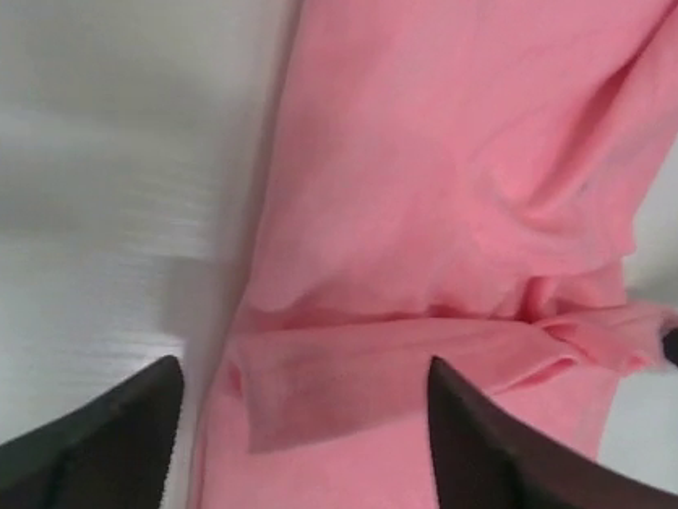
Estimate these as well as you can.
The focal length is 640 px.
Compare the depth of pixel (565, 0) and pixel (229, 140); which is closer to the camera? pixel (229, 140)
Which is farther away in this picture, pixel (127, 75) or pixel (263, 203)? pixel (263, 203)
Given pixel (489, 454) and pixel (94, 261), return the one closer to the camera. pixel (489, 454)
What's the straight distance from pixel (565, 0) over to pixel (94, 261)? Roughly is fine. Write numbers in words. seven inches
Find the distance between pixel (104, 49) and the camera. Roughly is fine. Write numbers in words. six inches
Measure pixel (127, 75) to pixel (263, 203), straight line. Roughly is fine. Write numbers in words. two inches
Straight-line distance, pixel (489, 454) to pixel (229, 140)? Roughly is fine. Write numbers in words. five inches
